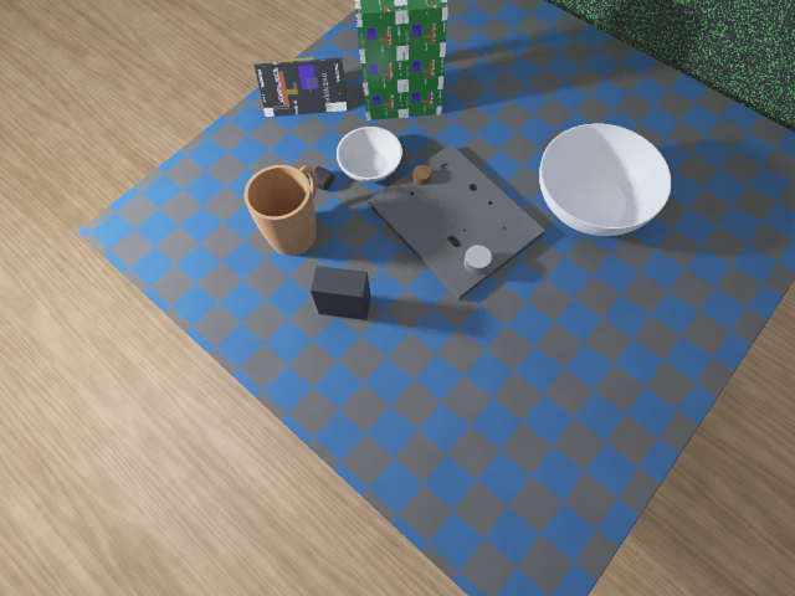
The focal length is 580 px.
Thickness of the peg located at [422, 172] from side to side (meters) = 0.027
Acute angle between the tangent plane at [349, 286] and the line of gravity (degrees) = 90
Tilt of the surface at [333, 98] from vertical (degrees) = 19
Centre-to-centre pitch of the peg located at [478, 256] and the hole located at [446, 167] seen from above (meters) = 0.172
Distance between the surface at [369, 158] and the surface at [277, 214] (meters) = 0.174
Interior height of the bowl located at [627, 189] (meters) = 0.066
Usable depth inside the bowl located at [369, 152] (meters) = 0.030
